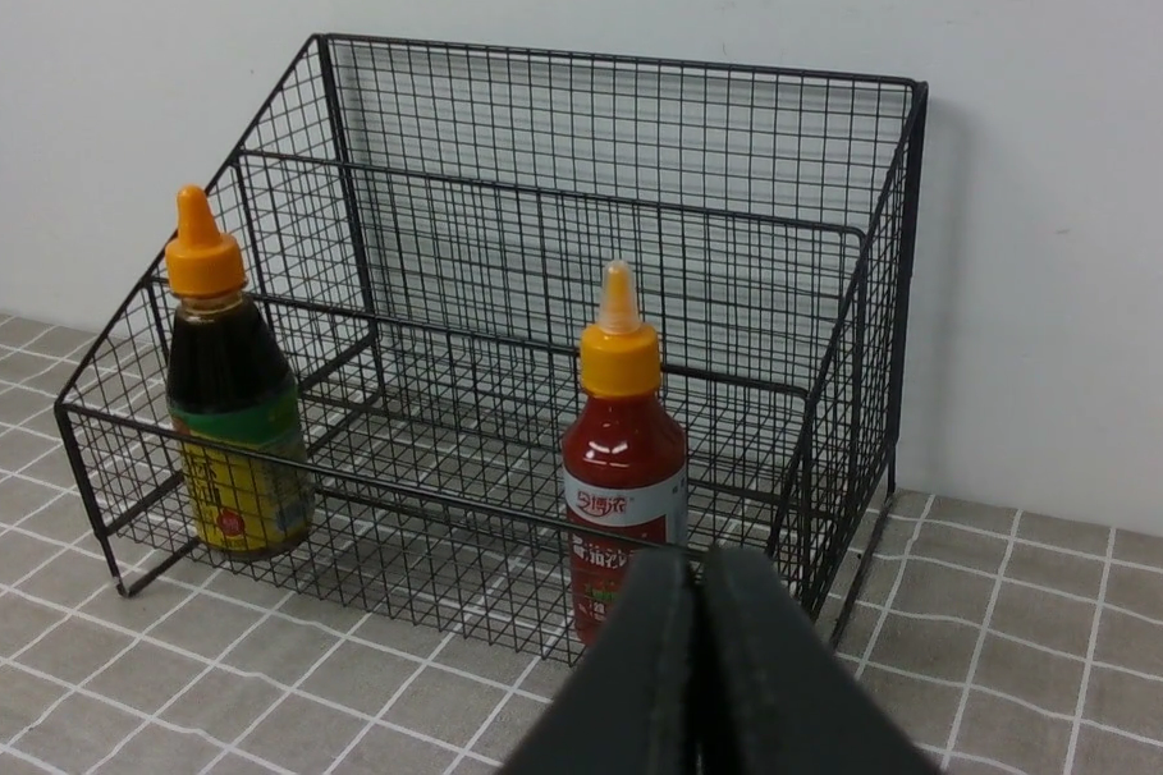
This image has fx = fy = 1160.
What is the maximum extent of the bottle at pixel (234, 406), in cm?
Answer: 18.5
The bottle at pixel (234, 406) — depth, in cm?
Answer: 53.3
